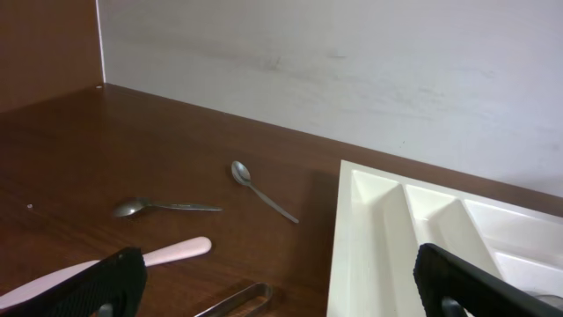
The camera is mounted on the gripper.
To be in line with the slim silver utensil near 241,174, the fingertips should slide 6 cm to the left.
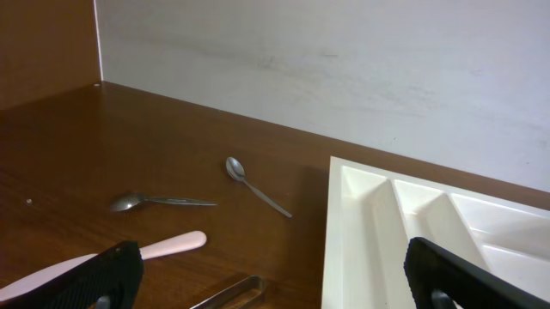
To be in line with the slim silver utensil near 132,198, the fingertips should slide 18 cm to the left.
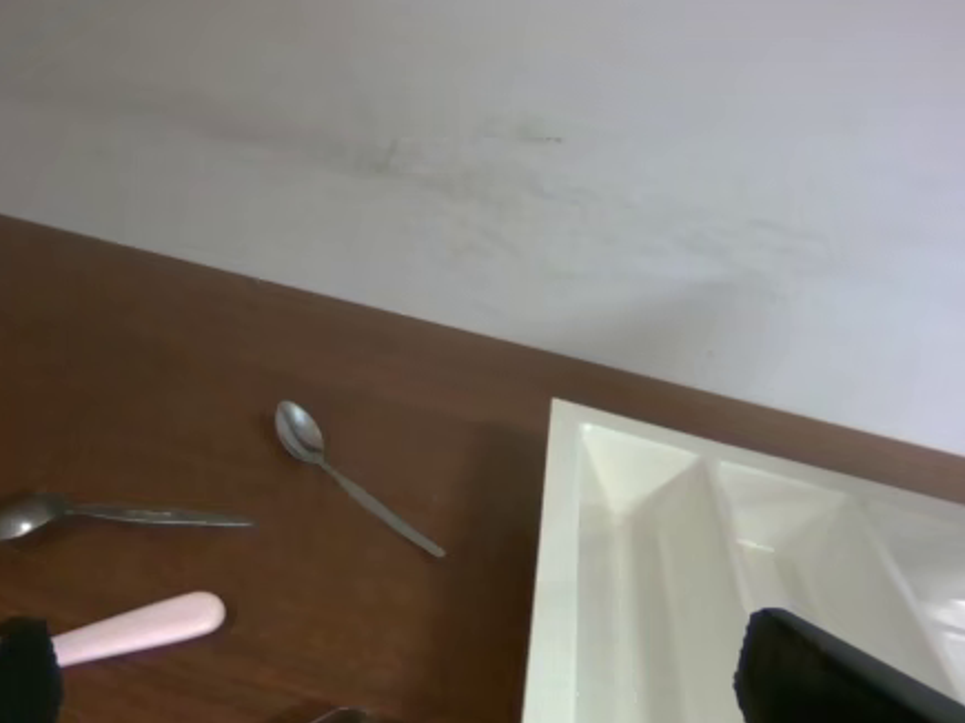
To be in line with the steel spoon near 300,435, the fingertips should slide 6 cm to the left.
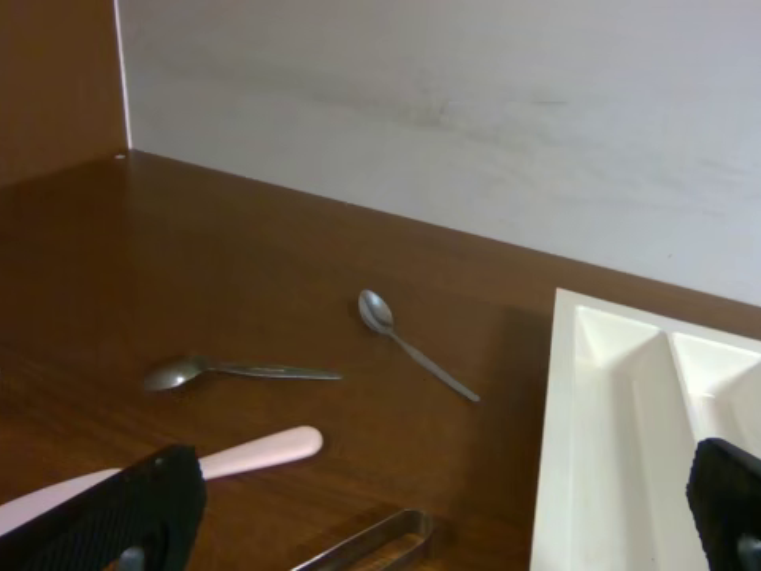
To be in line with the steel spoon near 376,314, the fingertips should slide 6 cm to the left.
